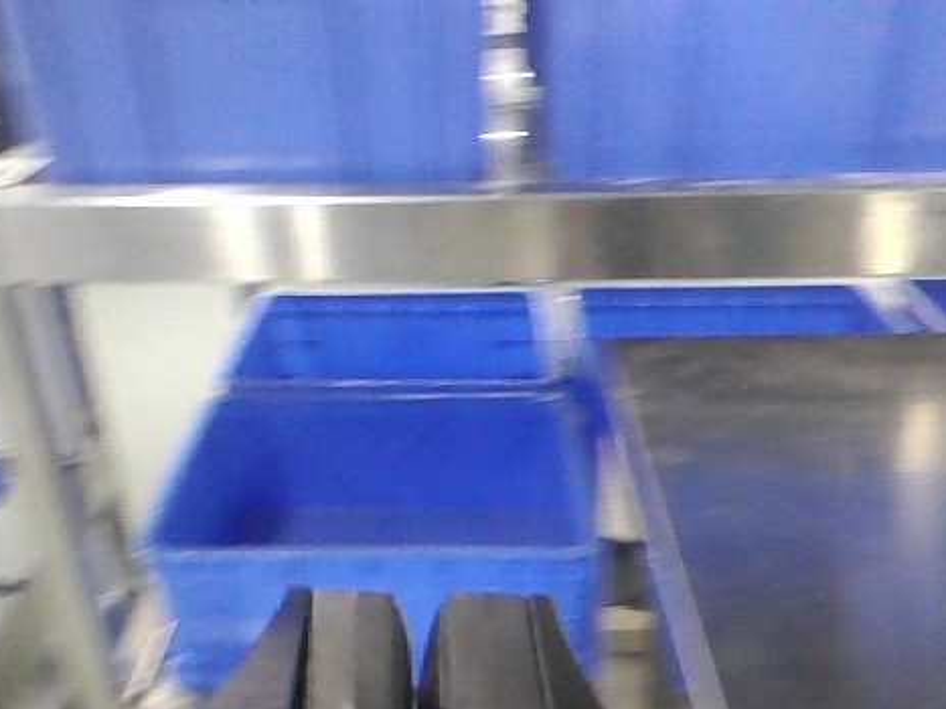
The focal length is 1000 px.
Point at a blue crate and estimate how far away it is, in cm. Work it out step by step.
Pixel: (138, 90)
Edges: (9, 91), (479, 91)
Apparent size = 479 − 9 = 470 px
Actual size ≈ 27.9 cm
Depth = focal length × actual size / apparent size = 1000 × 27.9 / 470 = 59.4 cm
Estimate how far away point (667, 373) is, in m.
0.61
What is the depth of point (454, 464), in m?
0.75
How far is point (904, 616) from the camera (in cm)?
41.8
